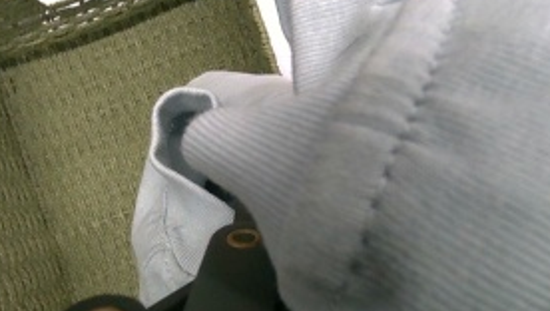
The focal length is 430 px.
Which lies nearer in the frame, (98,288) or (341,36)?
(341,36)

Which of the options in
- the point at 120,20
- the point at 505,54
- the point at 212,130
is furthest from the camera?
the point at 120,20

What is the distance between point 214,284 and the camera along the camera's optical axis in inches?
3.00

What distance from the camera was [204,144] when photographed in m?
0.08

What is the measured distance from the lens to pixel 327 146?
65 mm

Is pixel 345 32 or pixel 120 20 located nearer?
pixel 345 32

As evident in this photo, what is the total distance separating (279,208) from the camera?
7.2 cm

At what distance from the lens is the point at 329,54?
0.07 meters

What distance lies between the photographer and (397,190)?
59 millimetres

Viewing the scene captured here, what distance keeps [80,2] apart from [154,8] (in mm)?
71

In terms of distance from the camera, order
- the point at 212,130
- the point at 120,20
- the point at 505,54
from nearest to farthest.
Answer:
the point at 505,54
the point at 212,130
the point at 120,20

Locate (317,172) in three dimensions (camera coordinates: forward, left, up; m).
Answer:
(0.065, -0.006, -0.002)

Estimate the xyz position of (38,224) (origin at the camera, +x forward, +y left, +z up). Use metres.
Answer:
(0.401, 0.221, -0.064)

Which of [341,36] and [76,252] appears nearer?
[341,36]

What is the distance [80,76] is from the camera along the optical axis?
1.369 feet

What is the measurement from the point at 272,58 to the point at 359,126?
0.904ft

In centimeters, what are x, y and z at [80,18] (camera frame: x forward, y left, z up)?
(38.1, 17.4, 12.2)

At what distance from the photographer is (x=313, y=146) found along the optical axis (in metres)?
0.07

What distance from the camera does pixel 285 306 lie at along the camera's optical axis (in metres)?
0.07

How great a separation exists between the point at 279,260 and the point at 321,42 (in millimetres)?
36

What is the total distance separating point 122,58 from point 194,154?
37.3cm
